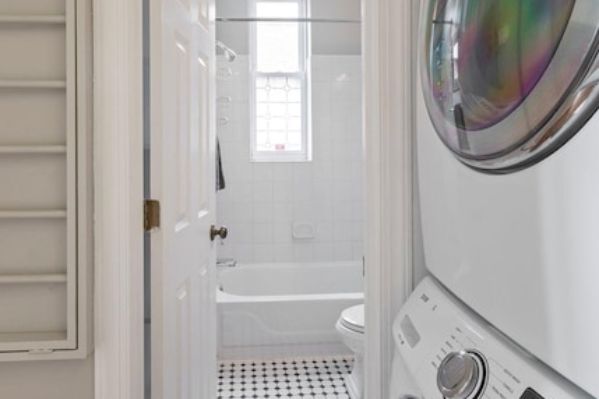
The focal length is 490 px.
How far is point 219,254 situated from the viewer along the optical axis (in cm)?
349

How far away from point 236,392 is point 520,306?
2.07 m

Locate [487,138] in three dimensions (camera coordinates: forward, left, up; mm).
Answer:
(693, -259, 84)

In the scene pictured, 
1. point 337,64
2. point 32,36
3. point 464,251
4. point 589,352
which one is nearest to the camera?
point 589,352

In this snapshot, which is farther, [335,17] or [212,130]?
[335,17]

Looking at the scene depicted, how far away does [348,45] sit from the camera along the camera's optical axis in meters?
3.66

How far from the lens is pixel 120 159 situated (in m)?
1.16

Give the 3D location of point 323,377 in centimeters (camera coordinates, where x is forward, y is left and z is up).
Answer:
(264, -12, -97)

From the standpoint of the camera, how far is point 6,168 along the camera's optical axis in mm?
1147

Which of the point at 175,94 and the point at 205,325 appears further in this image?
the point at 205,325

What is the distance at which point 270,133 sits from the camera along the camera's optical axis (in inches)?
143

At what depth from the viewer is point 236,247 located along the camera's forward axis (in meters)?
3.50

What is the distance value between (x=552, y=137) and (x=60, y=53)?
1101 mm

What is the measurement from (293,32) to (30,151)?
287 centimetres

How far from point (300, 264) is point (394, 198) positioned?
2.41 m

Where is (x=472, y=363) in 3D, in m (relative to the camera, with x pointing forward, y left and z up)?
(0.69, -0.24, -0.23)

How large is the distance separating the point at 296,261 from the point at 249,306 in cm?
85

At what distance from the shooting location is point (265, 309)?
2799mm

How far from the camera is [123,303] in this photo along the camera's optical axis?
3.83 ft

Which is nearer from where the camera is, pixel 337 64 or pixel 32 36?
pixel 32 36

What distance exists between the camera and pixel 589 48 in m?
0.50

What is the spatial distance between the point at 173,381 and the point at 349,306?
1657 mm

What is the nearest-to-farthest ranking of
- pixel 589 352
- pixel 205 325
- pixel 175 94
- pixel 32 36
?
pixel 589 352 → pixel 32 36 → pixel 175 94 → pixel 205 325
